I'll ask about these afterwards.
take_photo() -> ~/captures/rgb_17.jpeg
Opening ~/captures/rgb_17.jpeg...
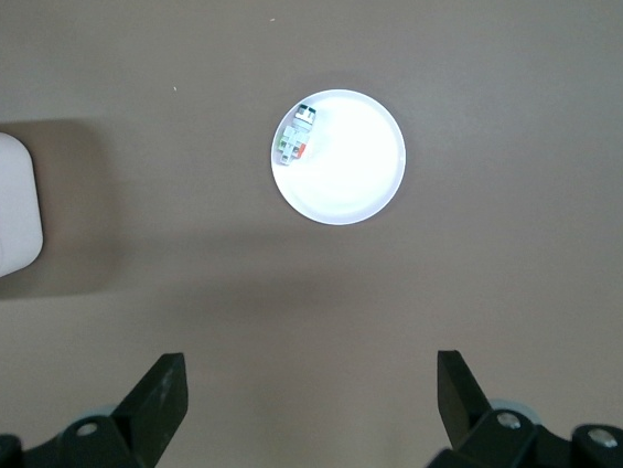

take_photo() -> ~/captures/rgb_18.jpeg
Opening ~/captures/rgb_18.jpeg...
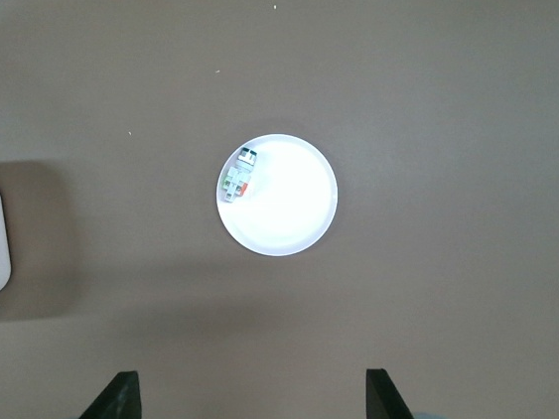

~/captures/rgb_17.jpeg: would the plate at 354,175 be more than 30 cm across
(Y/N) N
